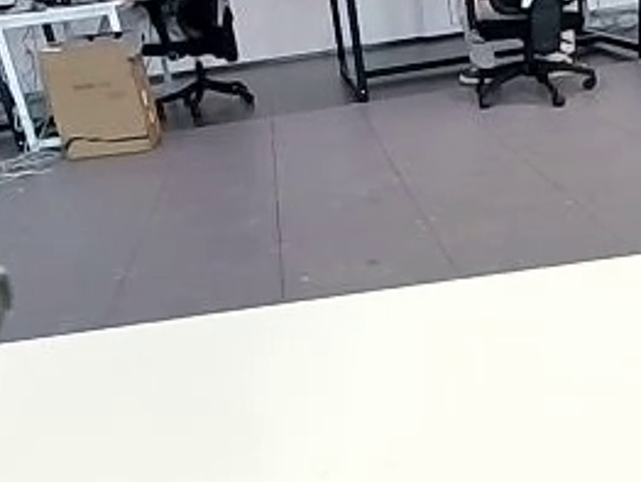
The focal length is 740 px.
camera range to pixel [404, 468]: 28 cm
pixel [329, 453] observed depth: 29 cm
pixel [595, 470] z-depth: 26 cm
